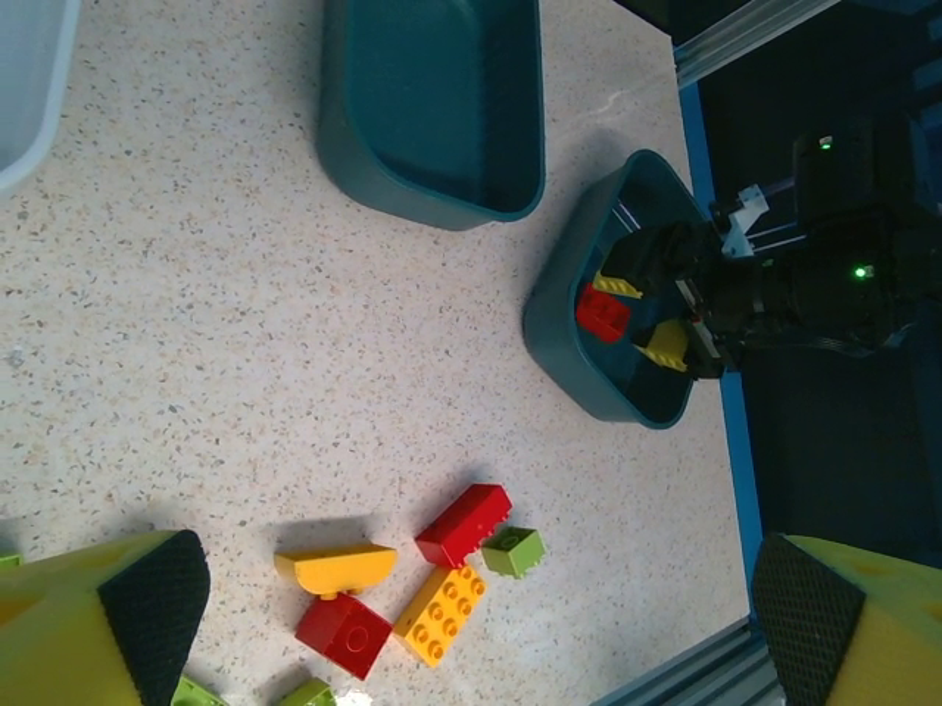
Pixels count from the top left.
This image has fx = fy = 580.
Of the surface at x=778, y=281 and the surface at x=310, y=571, the surface at x=310, y=571 is lower.
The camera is 34.0 centimetres above the table.
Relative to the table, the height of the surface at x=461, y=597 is 2.0 centimetres.
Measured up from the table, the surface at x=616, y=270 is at 8.3 centimetres.
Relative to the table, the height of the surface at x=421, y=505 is 0.0 centimetres.
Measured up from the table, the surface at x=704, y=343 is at 11.9 centimetres.
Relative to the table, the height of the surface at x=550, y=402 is 0.0 centimetres.
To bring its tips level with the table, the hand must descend 26.4 centimetres.
